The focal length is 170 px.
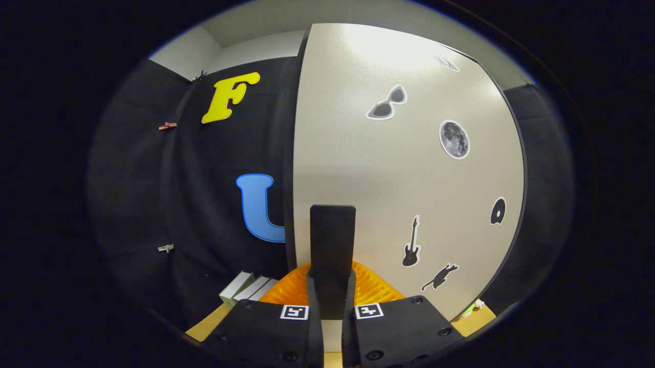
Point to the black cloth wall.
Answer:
(204, 205)

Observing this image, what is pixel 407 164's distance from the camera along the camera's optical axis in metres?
0.149

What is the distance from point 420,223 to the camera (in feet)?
0.500

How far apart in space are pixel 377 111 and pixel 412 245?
166 millimetres

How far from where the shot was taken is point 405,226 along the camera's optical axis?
6.01 inches

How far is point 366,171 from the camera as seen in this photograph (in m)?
0.150

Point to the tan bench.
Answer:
(209, 327)

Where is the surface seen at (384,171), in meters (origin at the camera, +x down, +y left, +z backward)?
(-0.016, -0.049, -0.150)

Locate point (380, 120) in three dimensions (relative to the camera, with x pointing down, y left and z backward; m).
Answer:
(-0.075, -0.048, -0.147)

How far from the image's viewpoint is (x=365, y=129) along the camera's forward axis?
148mm

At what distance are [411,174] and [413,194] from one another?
0.078 ft

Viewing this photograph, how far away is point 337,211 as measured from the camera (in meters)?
0.119

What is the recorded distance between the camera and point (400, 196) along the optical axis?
0.151m

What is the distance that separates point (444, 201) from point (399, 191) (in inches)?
2.46

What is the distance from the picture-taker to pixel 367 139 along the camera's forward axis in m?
0.149

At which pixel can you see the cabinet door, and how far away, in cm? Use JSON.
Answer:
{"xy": [388, 179], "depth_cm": 15.0}
